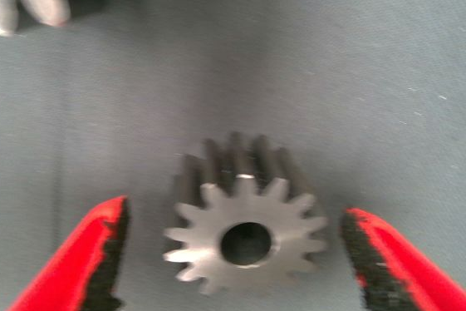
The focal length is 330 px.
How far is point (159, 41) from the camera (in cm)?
8.7
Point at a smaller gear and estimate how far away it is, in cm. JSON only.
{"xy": [247, 237], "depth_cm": 9.3}
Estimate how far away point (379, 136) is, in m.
0.103
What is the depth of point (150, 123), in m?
0.098
